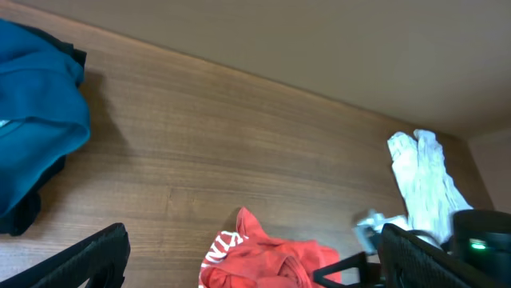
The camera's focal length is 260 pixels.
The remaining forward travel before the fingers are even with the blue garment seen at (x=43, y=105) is 8 in.
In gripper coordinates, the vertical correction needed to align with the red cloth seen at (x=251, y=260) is 9 in down.
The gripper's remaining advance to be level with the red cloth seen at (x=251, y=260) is 7 in.
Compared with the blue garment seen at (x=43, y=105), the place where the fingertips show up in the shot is lower.
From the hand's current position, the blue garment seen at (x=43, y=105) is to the left.
